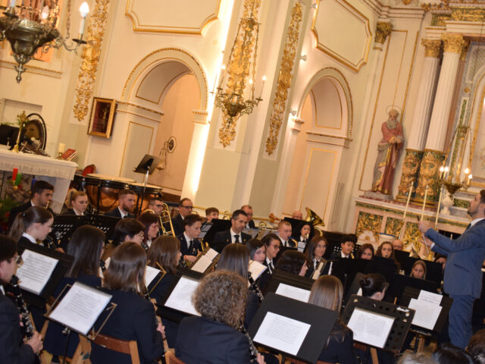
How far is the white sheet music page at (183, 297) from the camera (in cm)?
434.0
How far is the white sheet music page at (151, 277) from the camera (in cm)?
480.1
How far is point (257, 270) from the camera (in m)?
5.766
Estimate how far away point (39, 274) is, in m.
4.047
